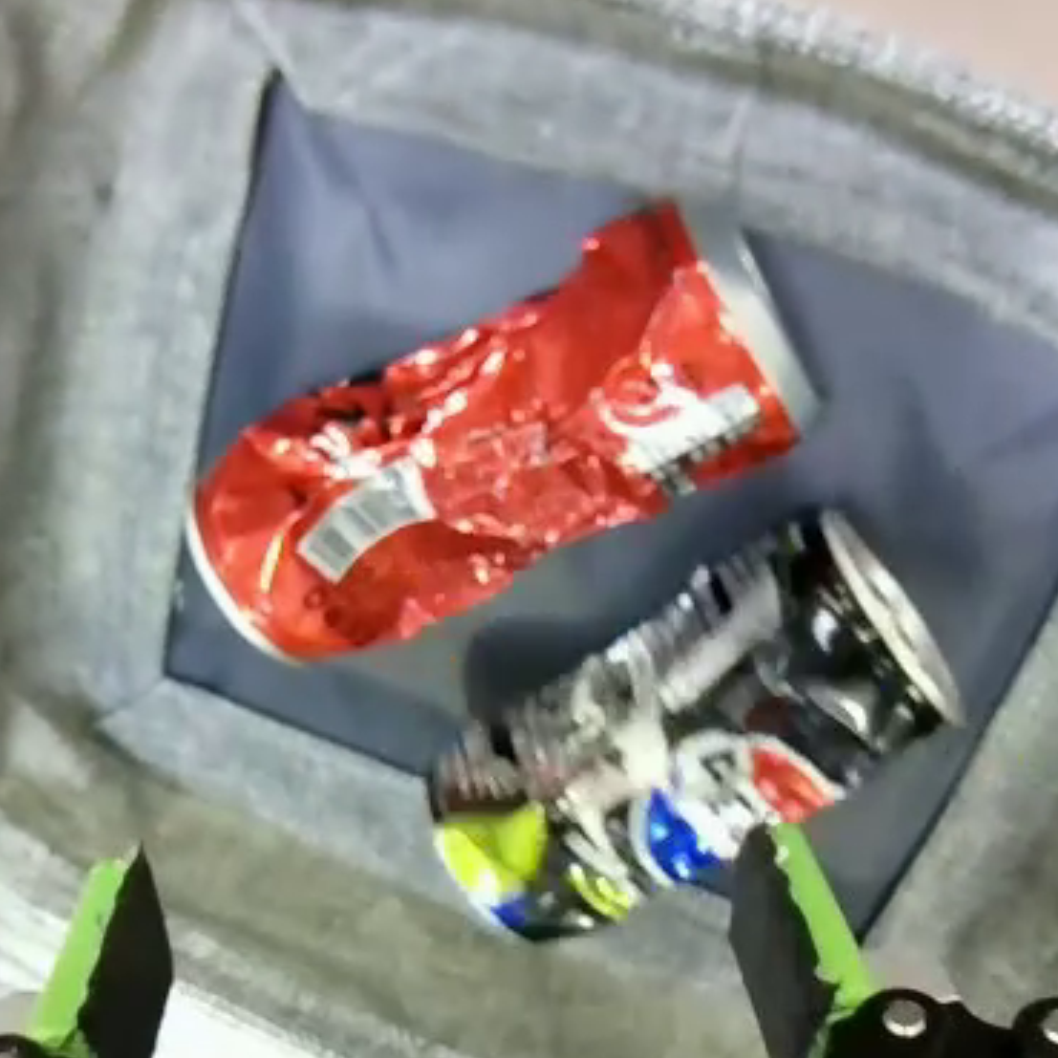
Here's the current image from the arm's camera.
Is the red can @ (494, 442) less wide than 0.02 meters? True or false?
false
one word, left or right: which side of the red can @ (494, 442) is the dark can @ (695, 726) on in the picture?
right
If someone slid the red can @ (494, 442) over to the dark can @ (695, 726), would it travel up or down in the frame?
down
